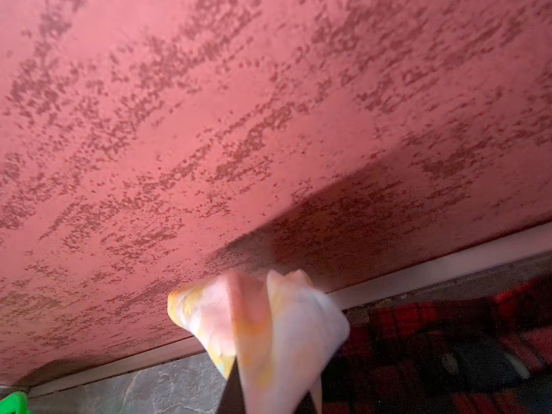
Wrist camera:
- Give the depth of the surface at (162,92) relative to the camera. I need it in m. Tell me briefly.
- Looking through the camera, the surface at (162,92) is about 0.123 m away.
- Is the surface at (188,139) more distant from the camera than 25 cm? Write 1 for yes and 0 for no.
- 0
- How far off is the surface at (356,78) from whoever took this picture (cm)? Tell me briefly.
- In camera coordinates, the surface at (356,78) has a depth of 13.1 cm.
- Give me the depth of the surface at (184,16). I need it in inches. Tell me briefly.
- The camera is separated from the surface at (184,16) by 4.0 in.
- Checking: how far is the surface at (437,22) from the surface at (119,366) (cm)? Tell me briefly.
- The surface at (437,22) and the surface at (119,366) are 56.8 cm apart.
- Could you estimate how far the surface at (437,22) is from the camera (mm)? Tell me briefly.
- The depth of the surface at (437,22) is 118 mm.
